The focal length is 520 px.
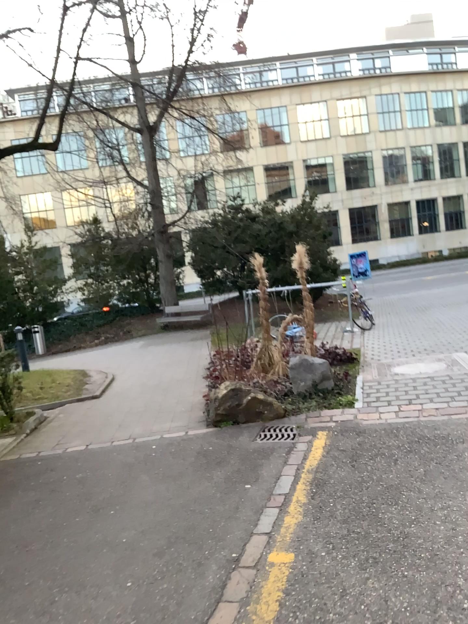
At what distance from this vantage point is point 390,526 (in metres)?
2.88

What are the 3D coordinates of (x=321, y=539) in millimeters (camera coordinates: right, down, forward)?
(487, 1280, 2855)

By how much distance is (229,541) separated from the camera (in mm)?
2982

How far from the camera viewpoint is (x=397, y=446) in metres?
4.07

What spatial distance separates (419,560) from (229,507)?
4.24 feet

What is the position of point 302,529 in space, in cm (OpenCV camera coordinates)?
(40, 129, 300)

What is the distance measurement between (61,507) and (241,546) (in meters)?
1.51

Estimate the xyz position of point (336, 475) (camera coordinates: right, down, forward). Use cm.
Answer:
(73, 121, 369)

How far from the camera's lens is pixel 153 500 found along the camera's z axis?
3656 mm

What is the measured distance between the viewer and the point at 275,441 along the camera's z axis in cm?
465

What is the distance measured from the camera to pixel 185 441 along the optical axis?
4.95 meters

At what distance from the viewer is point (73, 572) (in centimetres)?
283

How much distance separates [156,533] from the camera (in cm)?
316

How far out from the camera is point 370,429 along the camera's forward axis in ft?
15.0
